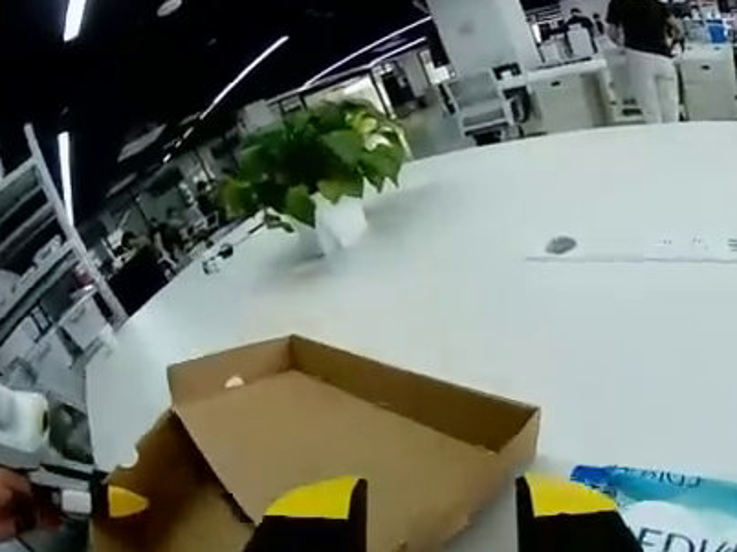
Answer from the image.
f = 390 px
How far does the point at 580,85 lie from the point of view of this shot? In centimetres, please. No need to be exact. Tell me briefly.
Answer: Somewhere near 234 cm.
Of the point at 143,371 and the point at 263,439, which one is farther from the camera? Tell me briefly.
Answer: The point at 143,371 is deeper.
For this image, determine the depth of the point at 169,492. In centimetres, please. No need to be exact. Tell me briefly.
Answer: Depth: 30 cm.
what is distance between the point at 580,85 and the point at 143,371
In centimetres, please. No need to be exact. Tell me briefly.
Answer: Around 308 cm, point to point.
